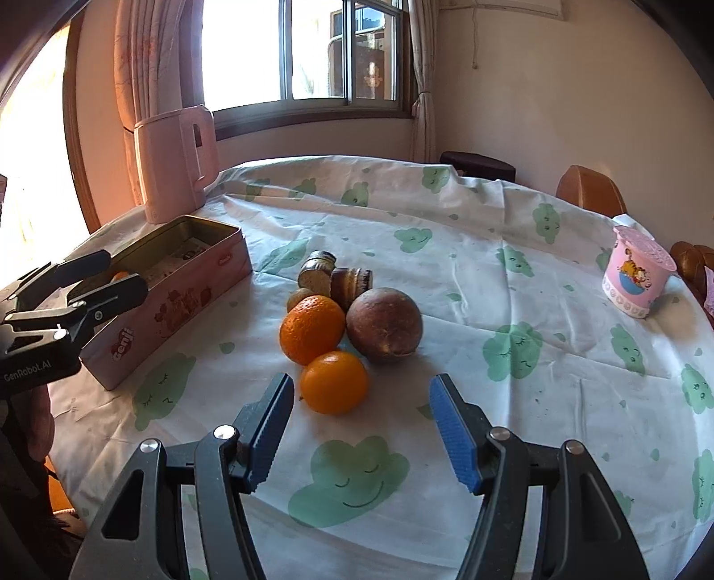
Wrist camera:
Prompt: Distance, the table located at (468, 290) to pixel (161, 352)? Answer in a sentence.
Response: The actual distance between the table located at (468, 290) and pixel (161, 352) is close to 0.277 metres.

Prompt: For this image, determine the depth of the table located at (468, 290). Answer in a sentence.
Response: The estimated depth of the table located at (468, 290) from the camera is 0.239 metres.

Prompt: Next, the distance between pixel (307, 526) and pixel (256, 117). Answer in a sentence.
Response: The actual distance between pixel (307, 526) and pixel (256, 117) is close to 1.529 metres.

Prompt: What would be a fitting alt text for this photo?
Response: A robot gripper faces a small pile of fruit on a table covered with a cloud-patterned cloth.

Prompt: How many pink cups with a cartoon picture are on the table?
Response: One cup

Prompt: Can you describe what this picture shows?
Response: Black gripper jaws with blue pads reach toward orange fruits, a round purplish-brown fruit and some brownish pieces on a white tablecloth with green smiling clouds, with a pink pitcher, a rectangular tin and a pink cup around them and a window behind.

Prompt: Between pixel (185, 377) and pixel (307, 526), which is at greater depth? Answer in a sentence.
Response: Given pixel (185, 377) and pixel (307, 526), the farther one from the lens is pixel (185, 377).

